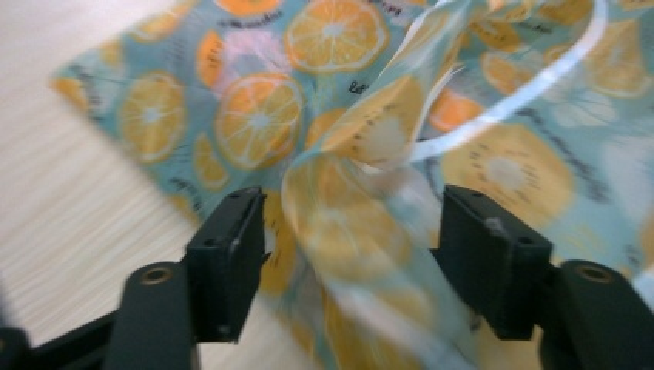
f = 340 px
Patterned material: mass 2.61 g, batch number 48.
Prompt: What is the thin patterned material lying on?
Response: It is lying on a pale, light-coloured surface.

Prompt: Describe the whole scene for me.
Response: A thin, crinkled blue-green sheet or bag printed with orange and yellow fruit slices lies on a pale surface. Two black gripper fingers reach in from the lower edge, with part of the material bunched up between them. The picture is somewhat blurry.

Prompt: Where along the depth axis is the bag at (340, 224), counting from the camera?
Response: approx. 12.8 centimetres

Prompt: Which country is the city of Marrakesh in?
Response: Marrakesh is in Morocco.

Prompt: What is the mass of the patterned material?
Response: The patterned material has a mass of 2.61 g.

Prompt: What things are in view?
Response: Fruit-patterned sheet or bag, black gripper fingers, pale surface

